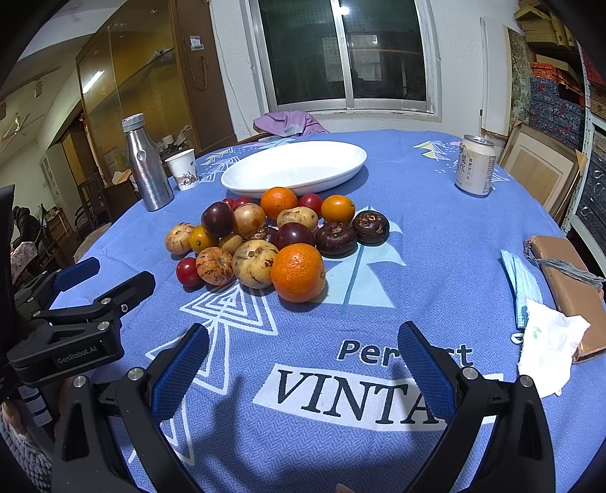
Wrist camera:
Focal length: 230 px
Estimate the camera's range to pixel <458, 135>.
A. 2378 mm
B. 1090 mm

B. 1090 mm

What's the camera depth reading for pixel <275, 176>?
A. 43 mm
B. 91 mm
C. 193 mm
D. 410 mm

D. 410 mm

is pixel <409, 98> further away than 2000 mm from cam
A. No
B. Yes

A. No

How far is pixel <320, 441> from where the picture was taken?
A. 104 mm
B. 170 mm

A. 104 mm

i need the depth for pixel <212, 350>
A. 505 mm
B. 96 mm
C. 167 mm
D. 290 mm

C. 167 mm

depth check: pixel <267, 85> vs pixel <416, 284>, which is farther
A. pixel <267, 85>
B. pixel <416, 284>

A. pixel <267, 85>

